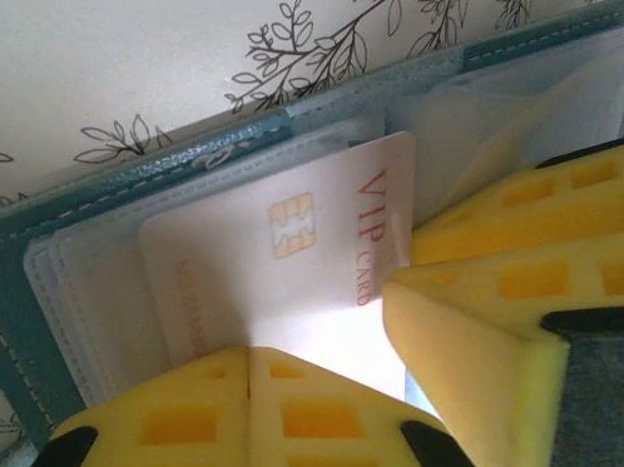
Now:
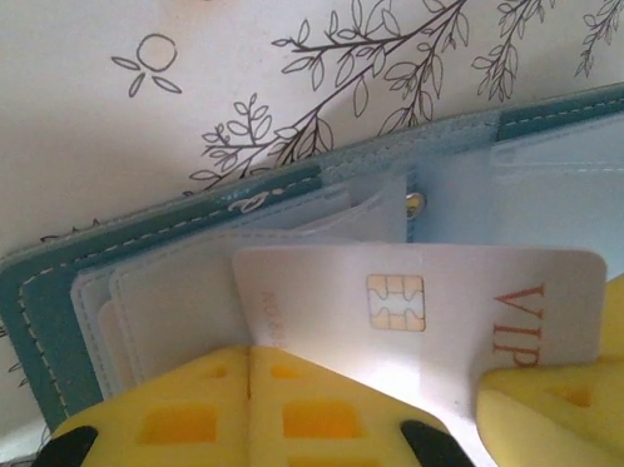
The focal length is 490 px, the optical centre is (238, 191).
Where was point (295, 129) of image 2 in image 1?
[333, 40]
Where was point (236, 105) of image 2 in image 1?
[281, 7]
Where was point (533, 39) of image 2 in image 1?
out of view
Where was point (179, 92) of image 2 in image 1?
out of view
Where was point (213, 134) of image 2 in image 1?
[258, 35]
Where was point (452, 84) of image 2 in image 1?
[475, 14]
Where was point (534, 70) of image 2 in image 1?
[545, 10]
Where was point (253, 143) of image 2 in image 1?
[294, 50]
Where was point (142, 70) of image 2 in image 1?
out of view
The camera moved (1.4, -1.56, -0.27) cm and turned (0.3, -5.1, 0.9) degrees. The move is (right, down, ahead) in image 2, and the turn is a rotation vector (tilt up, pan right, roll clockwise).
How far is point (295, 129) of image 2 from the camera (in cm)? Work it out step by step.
In image 1: (333, 40)
Lens distortion: small
Corrected for the turn = (333, 40) rotated by (-0.3, 5.1, -0.9) degrees = (377, 38)
Disparity in y = 38 − 129 = -91 px
Pixels from centre = 38 − 191 = -153 px
Depth = (focal length × move down − pixels from centre × move ahead) / disparity = (490 × (-1.56) − (-153) × (-0.27)) / (-91) = (-764.4 − 41.31) / (-91) = -805.71 / (-91) = 8.9 cm
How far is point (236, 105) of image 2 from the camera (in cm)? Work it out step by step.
In image 1: (281, 7)
Lens distortion: small
Corrected for the turn = (281, 7) rotated by (-0.3, 5.1, -0.9) degrees = (322, 7)
Disparity in y = 7 − 105 = -98 px
Pixels from centre = 7 − 191 = -184 px
Depth = (focal length × move down − pixels from centre × move ahead) / disparity = (490 × (-1.56) − (-184) × (-0.27)) / (-98) = (-764.4 − 49.68) / (-98) = -814.08 / (-98) = 8.3 cm
